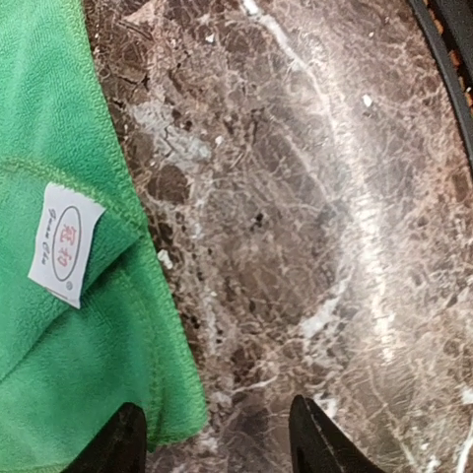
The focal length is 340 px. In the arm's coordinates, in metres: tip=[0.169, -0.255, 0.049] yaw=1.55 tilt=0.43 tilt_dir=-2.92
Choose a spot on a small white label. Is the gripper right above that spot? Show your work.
Small white label: pixel (71, 216)
Where the gripper would land: (228, 370)
Error right in the image ~ -0.047 m
Error up in the image ~ 0.062 m
Image right, in the arm's axes = (cos(yaw), sin(yaw)) = (cos(1.55), sin(1.55)) = (0.021, 1.000)
Image up, in the arm's axes = (-sin(yaw), cos(yaw)) = (-1.000, 0.021)
Move = error right * image right + error up * image up = -0.047 * (0.021, 1.000) + 0.062 * (-1.000, 0.021) = (-0.063, -0.046) m
Target = tip + move = (0.169, -0.255) + (-0.063, -0.046) = (0.106, -0.301) m
Distance to move = sqrt((-0.063)**2 + (-0.046)**2) = 0.078 m
Lined up (within 0.02 m)? 0.078 >= 0.02, so no
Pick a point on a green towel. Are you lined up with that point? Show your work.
Green towel: pixel (33, 371)
Where the gripper would land: (228, 370)
Error right in the image ~ -0.082 m
Error up in the image ~ -0.002 m
Image right, in the arm's axes = (cos(yaw), sin(yaw)) = (cos(1.55), sin(1.55)) = (0.021, 1.000)
Image up, in the arm's axes = (-sin(yaw), cos(yaw)) = (-1.000, 0.021)
Move = error right * image right + error up * image up = -0.082 * (0.021, 1.000) + (-0.002) * (-1.000, 0.021) = (0.000, -0.082) m
Target = tip + move = (0.169, -0.255) + (0.000, -0.082) = (0.169, -0.337) m
Distance to move = sqrt(0.000**2 + (-0.082)**2) = 0.082 m
Lined up (within 0.02 m)? 0.082 >= 0.02, so no
